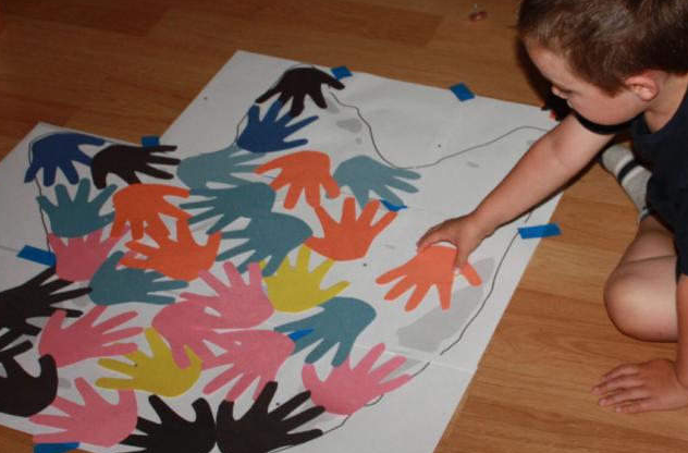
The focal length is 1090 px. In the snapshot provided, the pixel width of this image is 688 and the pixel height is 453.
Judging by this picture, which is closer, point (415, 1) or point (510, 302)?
point (510, 302)

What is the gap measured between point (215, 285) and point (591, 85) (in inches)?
21.0

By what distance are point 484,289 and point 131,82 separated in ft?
2.15

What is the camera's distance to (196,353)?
122 centimetres

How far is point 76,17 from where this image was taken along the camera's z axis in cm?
175

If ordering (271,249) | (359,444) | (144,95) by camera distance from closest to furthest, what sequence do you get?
1. (359,444)
2. (271,249)
3. (144,95)

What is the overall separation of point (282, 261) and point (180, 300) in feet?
0.43

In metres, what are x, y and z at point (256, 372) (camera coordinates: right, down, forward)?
(-0.10, 0.16, 1.20)

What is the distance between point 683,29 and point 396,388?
476mm

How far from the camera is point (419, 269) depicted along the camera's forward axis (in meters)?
1.30

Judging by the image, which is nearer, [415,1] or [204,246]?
[204,246]

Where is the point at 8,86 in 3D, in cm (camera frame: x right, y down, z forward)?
(-50, -21, 163)

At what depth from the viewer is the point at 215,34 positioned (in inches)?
66.7

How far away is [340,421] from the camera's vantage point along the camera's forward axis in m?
1.14

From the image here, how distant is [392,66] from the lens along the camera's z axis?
1607mm

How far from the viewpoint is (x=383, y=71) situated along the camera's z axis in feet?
5.25

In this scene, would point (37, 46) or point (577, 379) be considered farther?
point (37, 46)

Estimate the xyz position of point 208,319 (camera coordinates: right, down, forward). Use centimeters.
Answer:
(-16, 11, 126)

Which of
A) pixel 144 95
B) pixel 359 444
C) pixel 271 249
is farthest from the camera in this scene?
pixel 144 95

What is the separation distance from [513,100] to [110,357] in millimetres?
670

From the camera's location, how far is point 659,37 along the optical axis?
3.06 ft

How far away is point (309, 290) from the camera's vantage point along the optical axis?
129cm

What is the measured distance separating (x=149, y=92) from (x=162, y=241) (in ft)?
1.06
